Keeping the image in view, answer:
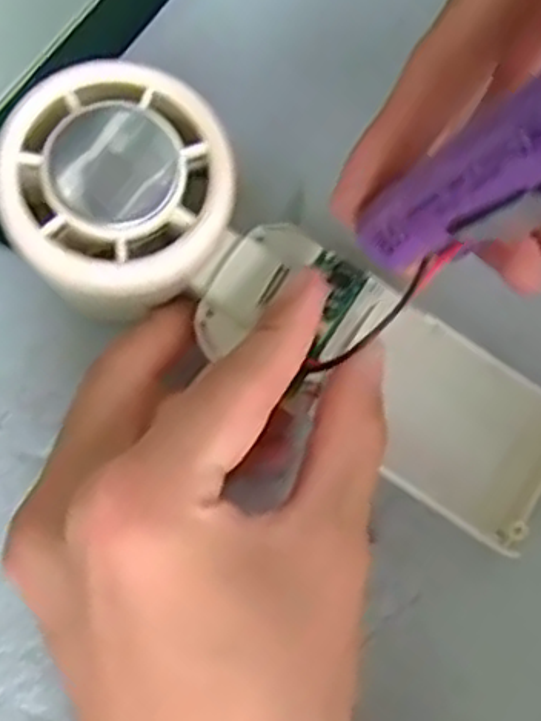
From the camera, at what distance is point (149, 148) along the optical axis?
0.213 meters

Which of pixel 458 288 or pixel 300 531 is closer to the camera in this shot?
pixel 300 531

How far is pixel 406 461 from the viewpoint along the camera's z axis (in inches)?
9.77

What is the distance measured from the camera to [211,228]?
8.38 inches

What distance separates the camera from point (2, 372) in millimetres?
258

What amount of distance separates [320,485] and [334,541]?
13mm

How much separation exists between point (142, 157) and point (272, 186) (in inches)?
2.90

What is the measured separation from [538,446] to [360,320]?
0.197ft

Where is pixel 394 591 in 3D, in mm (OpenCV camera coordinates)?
(34, 63, 250)

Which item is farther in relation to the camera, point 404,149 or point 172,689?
point 404,149

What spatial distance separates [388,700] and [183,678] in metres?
0.088

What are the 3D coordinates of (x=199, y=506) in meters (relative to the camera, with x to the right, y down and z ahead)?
(-0.014, 0.029, 0.182)

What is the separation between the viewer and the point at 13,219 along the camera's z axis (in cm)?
20.8

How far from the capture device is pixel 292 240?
9.34 inches

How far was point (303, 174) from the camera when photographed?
28.4 centimetres

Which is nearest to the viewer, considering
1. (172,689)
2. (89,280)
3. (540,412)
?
(172,689)

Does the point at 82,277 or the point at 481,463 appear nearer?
the point at 82,277

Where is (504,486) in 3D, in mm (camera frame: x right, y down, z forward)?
(65, 35, 248)

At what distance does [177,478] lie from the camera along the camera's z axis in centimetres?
18.3

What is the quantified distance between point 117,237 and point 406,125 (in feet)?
0.238

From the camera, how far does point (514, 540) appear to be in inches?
9.36

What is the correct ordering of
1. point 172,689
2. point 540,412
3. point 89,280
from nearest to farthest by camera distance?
point 172,689, point 89,280, point 540,412
